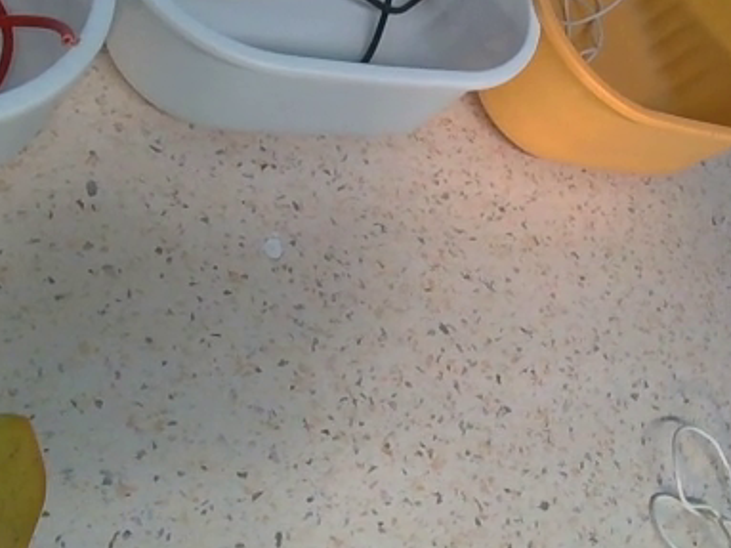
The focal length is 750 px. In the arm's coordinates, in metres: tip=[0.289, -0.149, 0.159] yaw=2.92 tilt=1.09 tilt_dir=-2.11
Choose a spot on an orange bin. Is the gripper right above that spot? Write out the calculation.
Orange bin: pixel (684, 84)
Spot straight below the gripper: (136, 545)
Error right in the image ≈ 0.246 m
Error up in the image ≈ 0.241 m
Image right, in the arm's axes = (cos(yaw), sin(yaw)) = (cos(2.92), sin(2.92)) = (-0.976, 0.220)
Image up, in the arm's axes = (-sin(yaw), cos(yaw)) = (-0.220, -0.976)
Move = error right * image right + error up * image up = 0.246 * (-0.976, 0.220) + 0.241 * (-0.220, -0.976) = (-0.293, -0.181) m
Goal = tip + move = (0.289, -0.149) + (-0.293, -0.181) = (-0.004, -0.330) m
Distance to move = sqrt((-0.293)^2 + (-0.181)^2) = 0.344 m
Lined up (within 0.02 m)? 0.344 >= 0.02, so no
